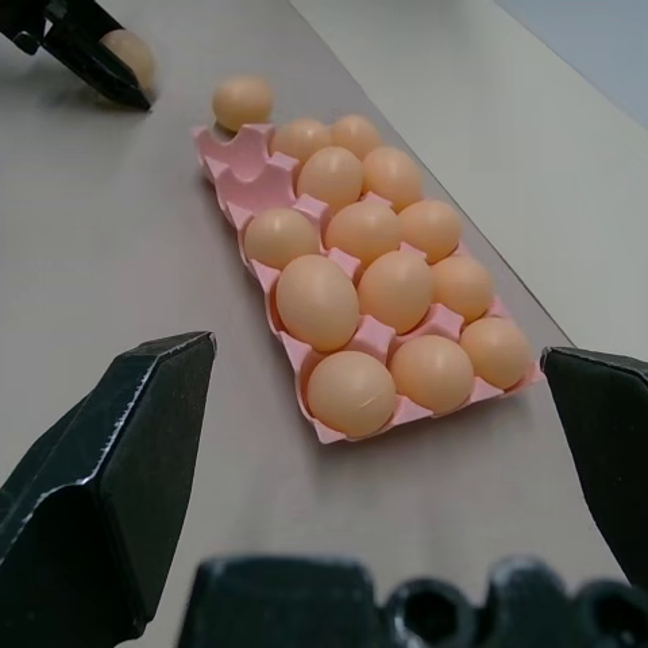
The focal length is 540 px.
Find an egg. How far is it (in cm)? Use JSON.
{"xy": [348, 390], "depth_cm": 22.5}
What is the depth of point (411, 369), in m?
0.248
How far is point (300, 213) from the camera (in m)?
0.286
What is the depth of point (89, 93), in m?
0.374
